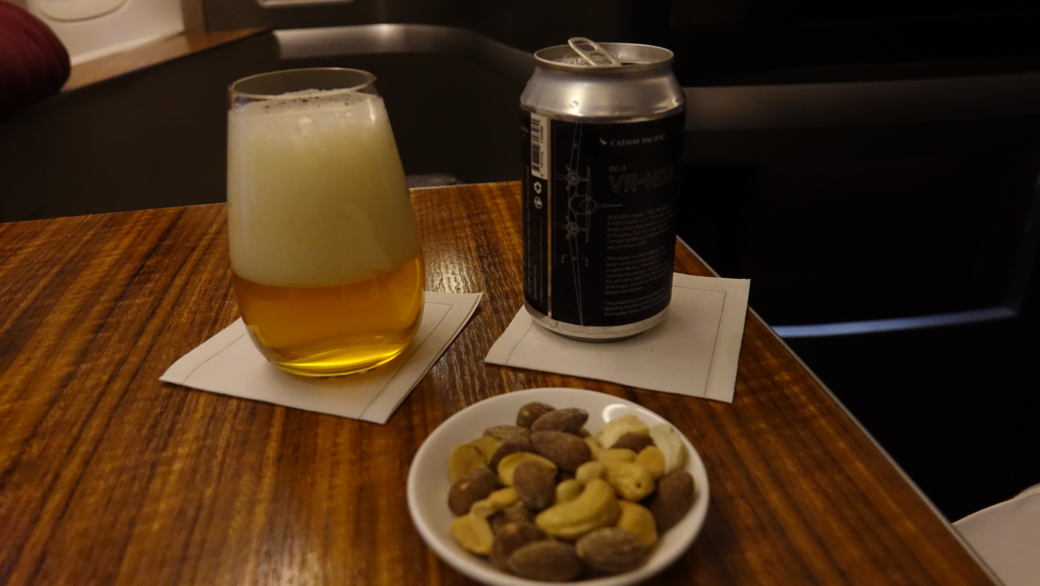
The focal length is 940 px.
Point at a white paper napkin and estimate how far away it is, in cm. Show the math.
Location: (325, 395)
Endpoints: (159, 379), (446, 348)
Span in pixels = √((446 − 159)² + (379 − 348)²) = 289 px
Physical span ≈ 12.0 cm
Depth = focal length × physical span / span in pixels = 940 × 12.0 / 289 = 39.0 cm
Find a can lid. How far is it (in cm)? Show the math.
Location: (602, 57)
Endpoints: (535, 56), (672, 57)
Span in pixels = √((672 − 535)² + (57 − 56)²) = 137 px
Physical span ≈ 5.6 cm
Depth = focal length × physical span / span in pixels = 940 × 5.6 / 137 = 38.4 cm
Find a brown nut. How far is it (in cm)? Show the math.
Location: (612, 550)
Endpoints: (574, 544), (646, 554)
Span in pixels = √((646 − 574)² + (554 − 544)²) = 73 px
Physical span ≈ 2.1 cm
Depth = focal length × physical span / span in pixels = 940 × 2.1 / 73 = 27.0 cm
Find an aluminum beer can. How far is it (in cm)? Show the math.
Location: (601, 189)
Endpoints: (595, 339), (605, 44)
Span in pixels = √((605 − 595)² + (339 − 44)²) = 295 px
Physical span ≈ 11.7 cm
Depth = focal length × physical span / span in pixels = 940 × 11.7 / 295 = 37.3 cm
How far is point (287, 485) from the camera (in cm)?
33.1
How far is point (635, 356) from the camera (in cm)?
40.2
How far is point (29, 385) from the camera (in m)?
0.39
